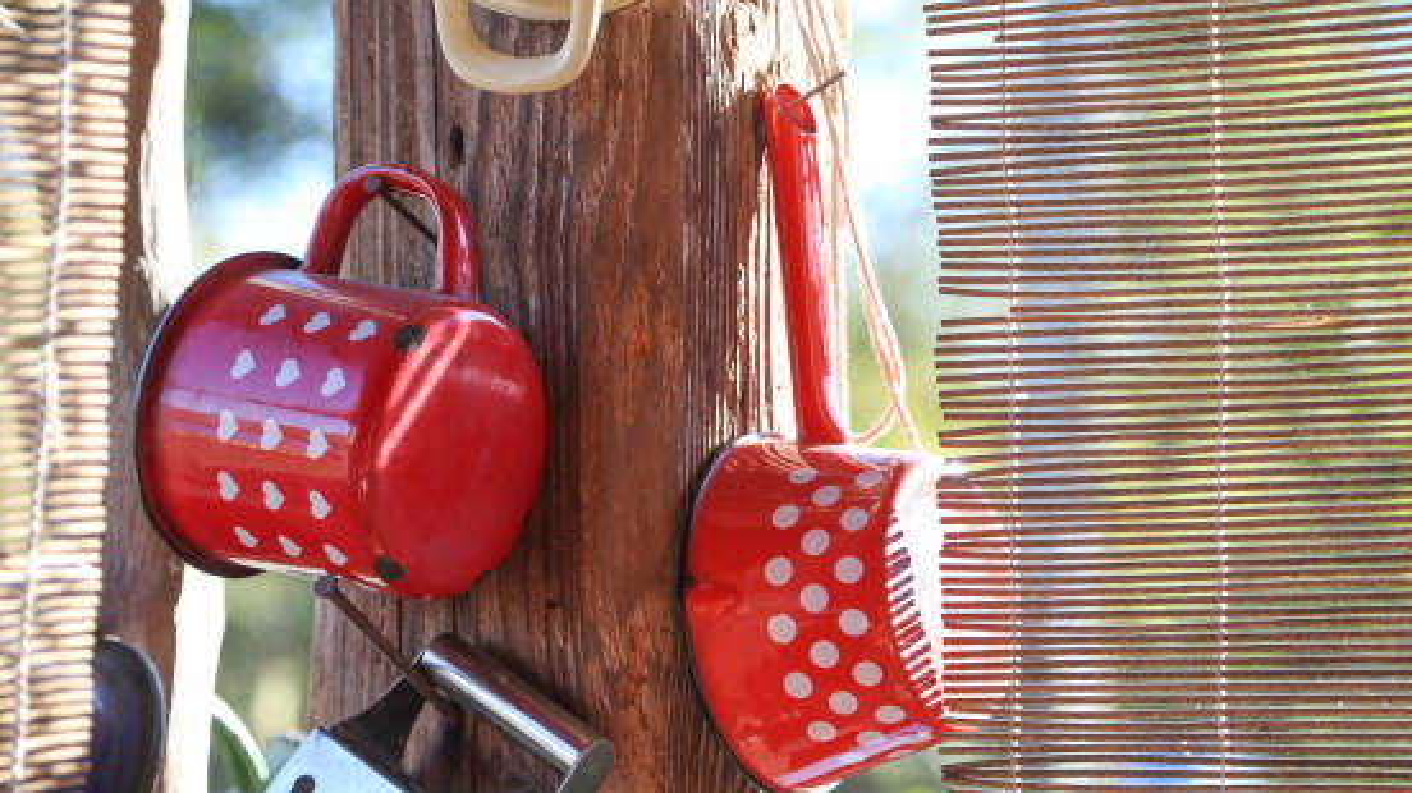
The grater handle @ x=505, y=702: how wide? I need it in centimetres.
1.7 centimetres
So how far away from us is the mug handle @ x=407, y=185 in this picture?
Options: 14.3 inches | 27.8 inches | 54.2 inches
27.8 inches
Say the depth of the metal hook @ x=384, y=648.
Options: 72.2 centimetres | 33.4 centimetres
72.2 centimetres
